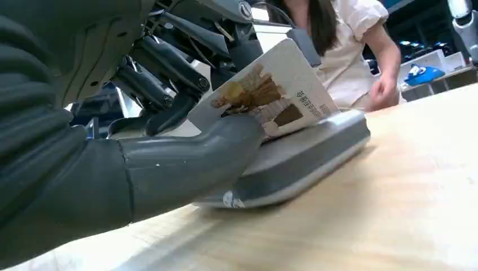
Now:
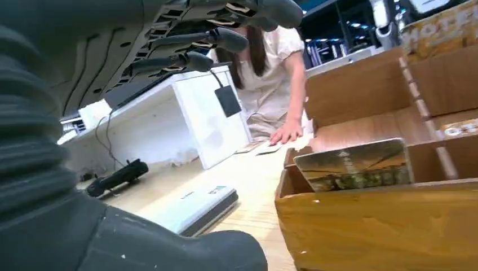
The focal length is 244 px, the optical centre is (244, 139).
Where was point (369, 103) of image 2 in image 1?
out of view
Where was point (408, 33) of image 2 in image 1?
out of view
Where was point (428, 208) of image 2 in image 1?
out of view
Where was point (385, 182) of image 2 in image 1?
out of view
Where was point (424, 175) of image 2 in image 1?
out of view
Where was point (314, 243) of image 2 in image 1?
out of view
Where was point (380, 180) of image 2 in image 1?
out of view
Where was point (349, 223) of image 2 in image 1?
out of view
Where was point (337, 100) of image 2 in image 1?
out of view
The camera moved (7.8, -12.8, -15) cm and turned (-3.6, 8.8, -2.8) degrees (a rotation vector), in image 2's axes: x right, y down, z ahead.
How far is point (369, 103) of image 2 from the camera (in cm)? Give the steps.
Same point in image 1: out of view, so can't triangulate
Depth by eye ~ 26.0 cm
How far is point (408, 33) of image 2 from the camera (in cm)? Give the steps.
Same point in image 1: out of view, so can't triangulate
Depth by eye ~ 20.1 cm
